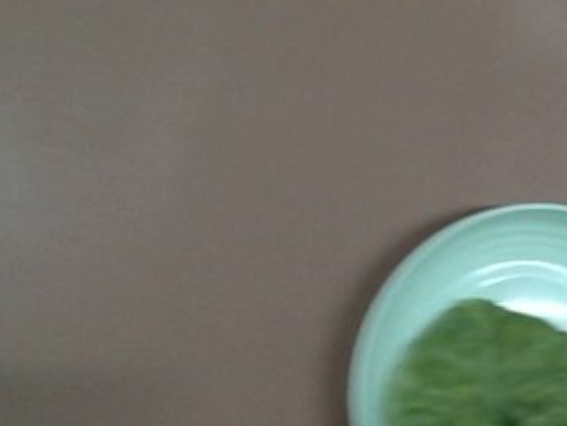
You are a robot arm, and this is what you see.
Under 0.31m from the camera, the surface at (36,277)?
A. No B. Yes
A

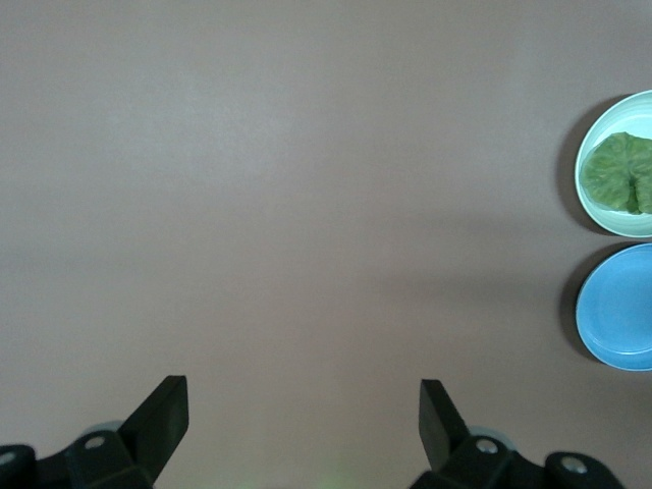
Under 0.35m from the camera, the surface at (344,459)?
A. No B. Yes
A

